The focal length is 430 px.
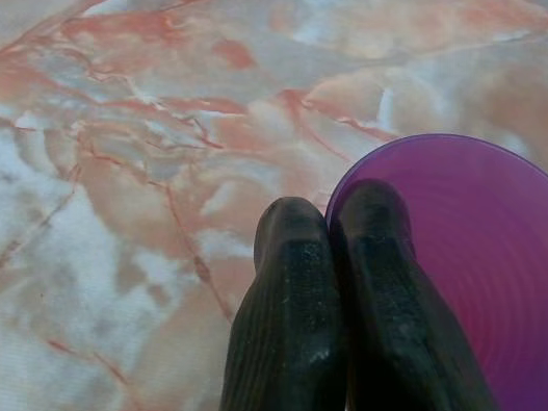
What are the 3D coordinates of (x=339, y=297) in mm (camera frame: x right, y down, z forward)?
(11, 15, 69)

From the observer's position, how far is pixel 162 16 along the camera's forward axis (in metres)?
0.258

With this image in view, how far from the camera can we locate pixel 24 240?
0.612 feet

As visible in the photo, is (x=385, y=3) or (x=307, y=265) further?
(x=385, y=3)

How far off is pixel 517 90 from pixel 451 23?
6.5cm

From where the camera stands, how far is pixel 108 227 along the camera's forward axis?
19.2 centimetres

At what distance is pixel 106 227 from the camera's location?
0.630 ft

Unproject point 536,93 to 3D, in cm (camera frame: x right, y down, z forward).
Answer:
(16.3, -7.0, 25.3)

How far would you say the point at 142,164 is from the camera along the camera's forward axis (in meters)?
0.208

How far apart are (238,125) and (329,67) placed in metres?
0.070

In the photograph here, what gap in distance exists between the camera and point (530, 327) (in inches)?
4.45

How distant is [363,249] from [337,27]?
0.759 feet

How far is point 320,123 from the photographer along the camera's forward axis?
0.750 ft

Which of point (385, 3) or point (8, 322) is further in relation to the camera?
point (385, 3)

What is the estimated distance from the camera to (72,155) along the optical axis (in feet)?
0.682

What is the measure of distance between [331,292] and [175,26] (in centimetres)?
23.5

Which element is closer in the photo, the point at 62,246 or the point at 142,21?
the point at 62,246

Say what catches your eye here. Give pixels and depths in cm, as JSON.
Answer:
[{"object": "cup", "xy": [501, 277], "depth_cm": 12.4}]
